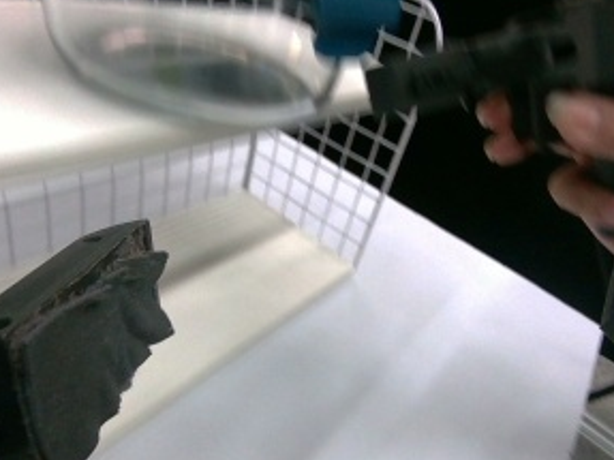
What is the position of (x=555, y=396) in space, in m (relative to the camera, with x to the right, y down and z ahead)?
(0.216, 0.145, 0.390)

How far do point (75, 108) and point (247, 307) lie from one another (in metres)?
0.227

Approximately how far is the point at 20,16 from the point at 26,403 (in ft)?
0.747

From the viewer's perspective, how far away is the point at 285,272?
1.355ft

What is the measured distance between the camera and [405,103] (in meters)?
0.190

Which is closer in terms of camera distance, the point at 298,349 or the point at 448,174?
the point at 298,349

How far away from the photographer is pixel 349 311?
0.415 m

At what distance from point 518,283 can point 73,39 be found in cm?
48.9

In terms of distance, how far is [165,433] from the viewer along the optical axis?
289 mm

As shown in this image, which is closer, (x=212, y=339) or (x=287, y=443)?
(x=287, y=443)

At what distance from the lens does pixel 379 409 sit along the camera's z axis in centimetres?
33.9

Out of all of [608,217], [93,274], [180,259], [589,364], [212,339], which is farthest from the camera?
[589,364]

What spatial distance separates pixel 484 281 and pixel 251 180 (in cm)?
28.7

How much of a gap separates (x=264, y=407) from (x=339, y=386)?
60 mm

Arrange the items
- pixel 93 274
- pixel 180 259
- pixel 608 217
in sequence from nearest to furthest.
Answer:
pixel 93 274 < pixel 608 217 < pixel 180 259

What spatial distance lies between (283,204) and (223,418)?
0.821 feet

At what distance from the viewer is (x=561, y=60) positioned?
0.512 feet

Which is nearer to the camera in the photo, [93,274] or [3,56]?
[93,274]

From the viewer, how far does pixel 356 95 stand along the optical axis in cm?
27.4

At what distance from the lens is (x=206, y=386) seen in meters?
0.320

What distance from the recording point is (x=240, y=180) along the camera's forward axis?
1.727ft

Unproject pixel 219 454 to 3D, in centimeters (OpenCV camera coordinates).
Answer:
(-5.3, 13.6, 28.6)

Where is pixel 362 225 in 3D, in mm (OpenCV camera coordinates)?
(64, -5, 529)
